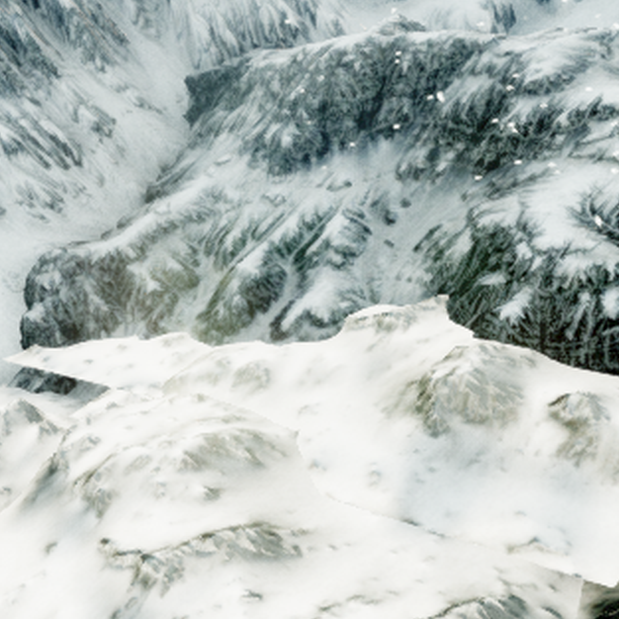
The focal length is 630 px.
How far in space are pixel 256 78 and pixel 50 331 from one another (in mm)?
8053

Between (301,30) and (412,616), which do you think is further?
(301,30)

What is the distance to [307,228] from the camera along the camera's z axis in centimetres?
1185

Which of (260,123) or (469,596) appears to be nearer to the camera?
(469,596)

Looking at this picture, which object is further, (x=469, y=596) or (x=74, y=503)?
(x=74, y=503)

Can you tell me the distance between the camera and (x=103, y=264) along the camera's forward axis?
1284cm

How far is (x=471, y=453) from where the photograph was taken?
22.9 feet

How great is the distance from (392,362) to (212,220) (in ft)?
19.7

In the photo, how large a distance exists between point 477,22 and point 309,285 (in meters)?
13.3

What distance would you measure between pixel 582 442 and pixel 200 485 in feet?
13.7

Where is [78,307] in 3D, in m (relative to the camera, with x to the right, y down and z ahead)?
(-4.58, 0.02, 12.36)

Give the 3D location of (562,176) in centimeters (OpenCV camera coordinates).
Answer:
(355, -178, 957)

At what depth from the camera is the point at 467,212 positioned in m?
10.4

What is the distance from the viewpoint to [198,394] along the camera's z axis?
9.36m

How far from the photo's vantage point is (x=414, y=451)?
725 centimetres

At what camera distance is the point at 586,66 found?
1107cm

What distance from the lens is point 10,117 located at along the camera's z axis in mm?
15332

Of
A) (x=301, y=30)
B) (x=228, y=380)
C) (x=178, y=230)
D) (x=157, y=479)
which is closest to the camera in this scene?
(x=157, y=479)

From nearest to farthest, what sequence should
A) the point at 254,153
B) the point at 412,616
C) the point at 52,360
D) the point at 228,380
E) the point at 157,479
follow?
the point at 412,616 → the point at 157,479 → the point at 228,380 → the point at 52,360 → the point at 254,153

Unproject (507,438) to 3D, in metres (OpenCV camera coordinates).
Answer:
(2.17, 1.45, 6.98)

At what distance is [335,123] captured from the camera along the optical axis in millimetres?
13413

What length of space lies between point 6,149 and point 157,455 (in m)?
10.7

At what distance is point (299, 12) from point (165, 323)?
12399 millimetres
